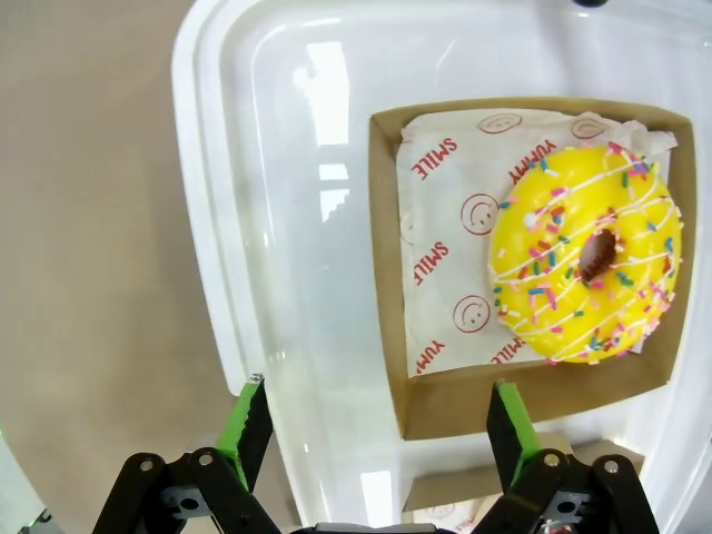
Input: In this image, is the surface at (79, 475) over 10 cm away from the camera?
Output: yes
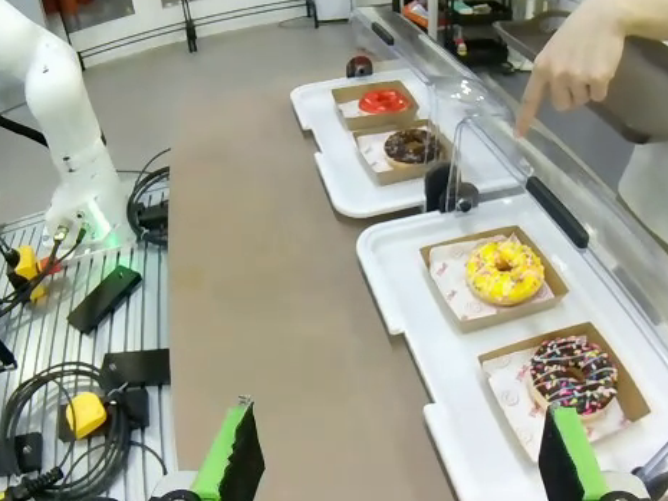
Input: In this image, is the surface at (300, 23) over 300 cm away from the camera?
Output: yes
